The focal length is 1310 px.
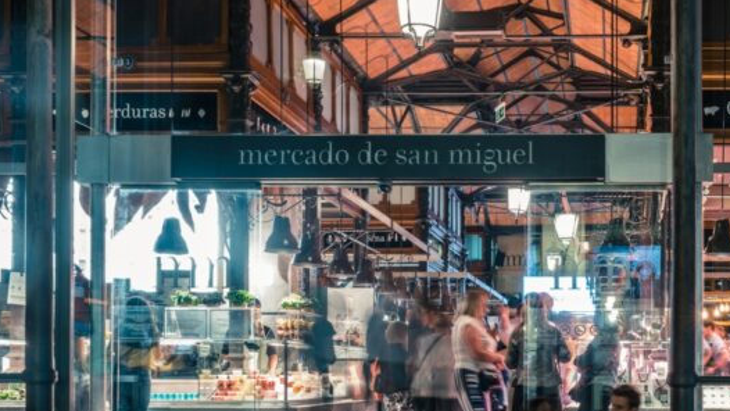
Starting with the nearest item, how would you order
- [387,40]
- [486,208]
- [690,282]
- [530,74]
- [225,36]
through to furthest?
[690,282] → [225,36] → [387,40] → [530,74] → [486,208]

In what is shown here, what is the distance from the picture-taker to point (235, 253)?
11.0m

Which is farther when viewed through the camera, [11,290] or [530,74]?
[530,74]

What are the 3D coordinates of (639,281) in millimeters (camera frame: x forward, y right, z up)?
(10701, 2243, -619)

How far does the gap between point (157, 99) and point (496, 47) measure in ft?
27.3

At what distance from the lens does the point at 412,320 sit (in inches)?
523

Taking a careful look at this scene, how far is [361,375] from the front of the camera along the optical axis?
14.1 meters

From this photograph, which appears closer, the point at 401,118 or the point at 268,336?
the point at 268,336

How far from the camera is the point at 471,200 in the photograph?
106 feet

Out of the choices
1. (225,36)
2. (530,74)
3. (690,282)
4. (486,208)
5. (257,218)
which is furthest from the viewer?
(486,208)

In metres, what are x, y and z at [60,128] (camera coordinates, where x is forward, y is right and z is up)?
(9.59, -2.21, 0.56)

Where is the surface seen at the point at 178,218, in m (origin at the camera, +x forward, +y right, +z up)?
(10.64, -1.51, -0.11)

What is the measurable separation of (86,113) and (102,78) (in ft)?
12.6

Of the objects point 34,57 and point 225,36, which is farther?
point 225,36

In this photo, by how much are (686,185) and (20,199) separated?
332 inches

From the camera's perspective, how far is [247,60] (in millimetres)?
14608

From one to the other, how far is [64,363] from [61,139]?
1.61 metres

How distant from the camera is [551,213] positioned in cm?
1080

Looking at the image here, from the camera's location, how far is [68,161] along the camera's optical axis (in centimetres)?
955

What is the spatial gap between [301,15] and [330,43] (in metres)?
1.27

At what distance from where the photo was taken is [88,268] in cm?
1091

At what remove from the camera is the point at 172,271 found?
416 inches

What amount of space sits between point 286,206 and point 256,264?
2.41 metres
